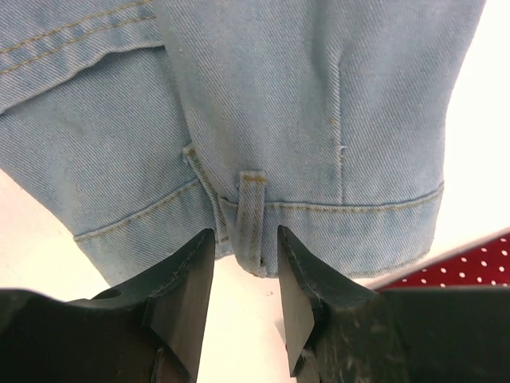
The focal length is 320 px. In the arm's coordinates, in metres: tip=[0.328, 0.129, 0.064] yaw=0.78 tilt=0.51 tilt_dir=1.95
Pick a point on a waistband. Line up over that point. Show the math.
Waistband: pixel (254, 215)
Spot straight below the gripper: (243, 228)
Offset right in the picture ~ 0.006 m
Offset up in the picture ~ 0.007 m
Picture right, in the arm's axes = (cos(yaw), sin(yaw)) = (cos(0.78), sin(0.78)) = (0.711, 0.703)
Picture up, in the arm's axes = (-sin(yaw), cos(yaw)) = (-0.703, 0.711)
Move = offset right * picture right + offset up * picture up = 0.006 * (0.711, 0.703) + 0.007 * (-0.703, 0.711) = (-0.001, 0.009) m
Goal = tip + move = (0.328, 0.129) + (-0.001, 0.009) = (0.327, 0.138) m
Length of the move = sqrt((-0.001)**2 + 0.009**2) = 0.009 m
Lined up before the move (within 0.02 m)? 0.009 < 0.02, so yes
